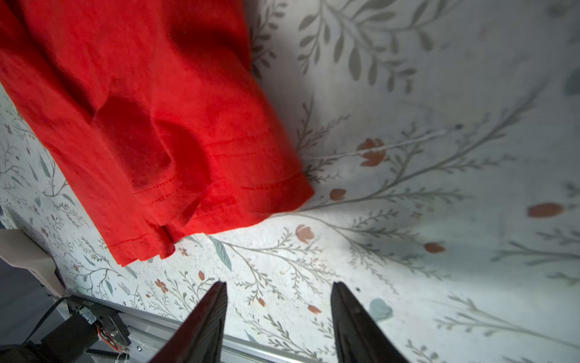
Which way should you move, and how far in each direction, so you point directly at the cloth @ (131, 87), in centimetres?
left 9.1 cm, up 7.7 cm

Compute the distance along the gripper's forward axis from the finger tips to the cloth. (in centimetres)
7.7 cm

